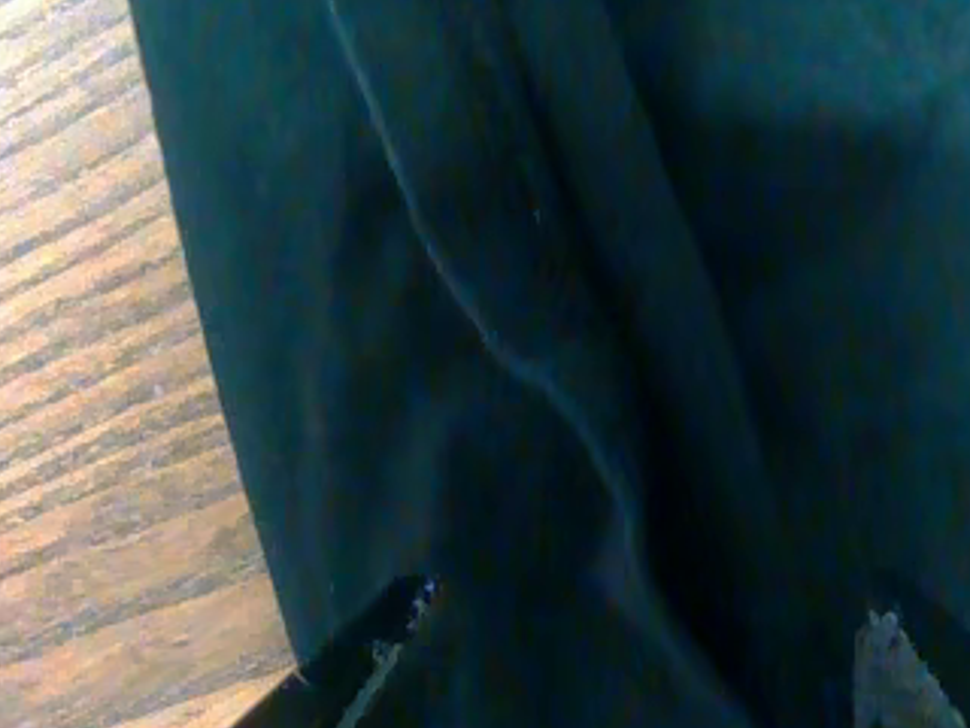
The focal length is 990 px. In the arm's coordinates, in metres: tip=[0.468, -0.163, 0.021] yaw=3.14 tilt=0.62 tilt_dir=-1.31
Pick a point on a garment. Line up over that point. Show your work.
Garment: pixel (877, 131)
Spot straight below the gripper: (648, 592)
Offset right in the picture ≈ 0.026 m
Offset up in the picture ≈ 0.052 m
Picture right, in the arm's axes = (cos(yaw), sin(yaw)) = (cos(3.14), sin(3.14)) = (-1.000, 0.002)
Picture up, in the arm's axes = (-sin(yaw), cos(yaw)) = (-0.002, -1.000)
Move = offset right · picture right + offset up · picture up = 0.026 · (-1.000, 0.002) + 0.052 · (-0.002, -1.000) = (-0.026, -0.052) m
New position = tip + move = (0.468, -0.163) + (-0.026, -0.052) = (0.442, -0.215) m
Distance to move = √((-0.026)² + (-0.052)²) = 0.058 m
Lined up before moving (within 0.02 m)? 0.058 ≥ 0.02, so no
